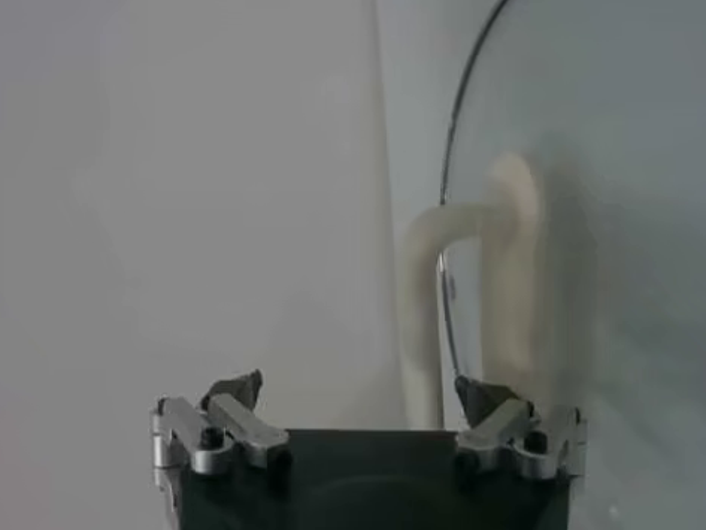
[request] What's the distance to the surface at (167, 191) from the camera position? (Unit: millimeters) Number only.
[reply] 442
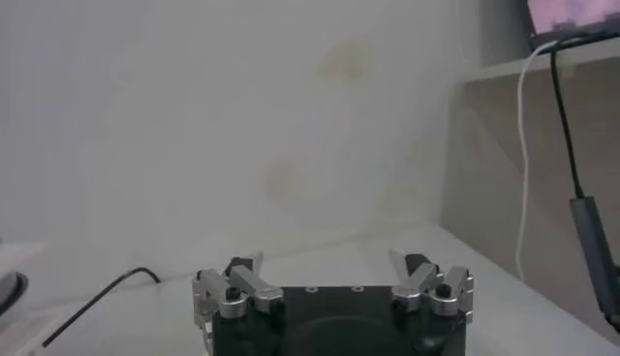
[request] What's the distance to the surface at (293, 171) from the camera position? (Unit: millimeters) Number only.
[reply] 547
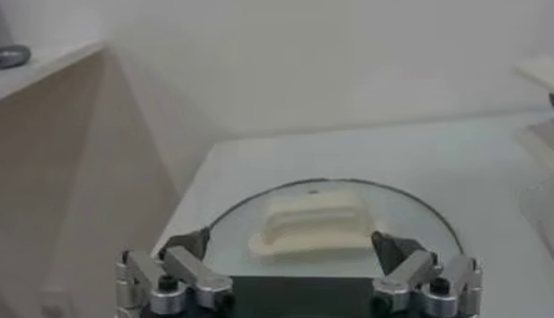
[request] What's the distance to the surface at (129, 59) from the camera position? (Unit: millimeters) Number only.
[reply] 676
